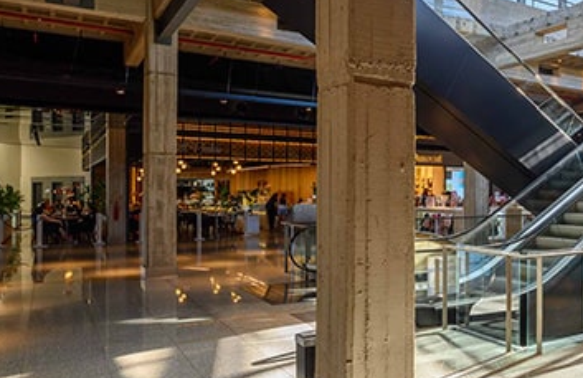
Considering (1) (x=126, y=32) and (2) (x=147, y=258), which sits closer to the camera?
(2) (x=147, y=258)

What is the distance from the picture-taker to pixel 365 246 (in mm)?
3233

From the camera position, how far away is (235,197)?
73.1 feet

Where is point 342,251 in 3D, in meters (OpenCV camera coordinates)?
(0.31, 0.36, 3.28)

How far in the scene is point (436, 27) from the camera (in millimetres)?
9309

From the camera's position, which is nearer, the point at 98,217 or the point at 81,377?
the point at 81,377

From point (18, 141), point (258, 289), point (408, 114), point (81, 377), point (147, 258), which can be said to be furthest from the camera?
point (18, 141)

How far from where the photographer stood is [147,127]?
11108 millimetres

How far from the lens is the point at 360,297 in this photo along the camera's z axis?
324 centimetres

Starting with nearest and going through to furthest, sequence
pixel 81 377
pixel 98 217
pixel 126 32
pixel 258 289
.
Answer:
pixel 81 377 → pixel 258 289 → pixel 126 32 → pixel 98 217

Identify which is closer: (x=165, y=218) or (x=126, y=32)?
(x=165, y=218)

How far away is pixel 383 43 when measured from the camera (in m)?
3.28

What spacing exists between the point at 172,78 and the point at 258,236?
27.3 feet

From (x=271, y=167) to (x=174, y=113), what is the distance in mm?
14583

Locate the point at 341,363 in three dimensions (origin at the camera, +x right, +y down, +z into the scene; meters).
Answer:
(0.31, 1.00, 3.31)

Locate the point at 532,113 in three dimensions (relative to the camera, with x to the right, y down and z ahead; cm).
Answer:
(446, -141, 996)

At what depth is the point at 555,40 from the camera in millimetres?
12671

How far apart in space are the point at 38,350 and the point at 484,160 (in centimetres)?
725

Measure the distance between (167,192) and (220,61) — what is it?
20.5ft

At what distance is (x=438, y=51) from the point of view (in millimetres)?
9204

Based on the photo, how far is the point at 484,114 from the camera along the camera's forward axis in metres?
9.56

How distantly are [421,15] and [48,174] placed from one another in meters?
26.3

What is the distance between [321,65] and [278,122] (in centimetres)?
1370
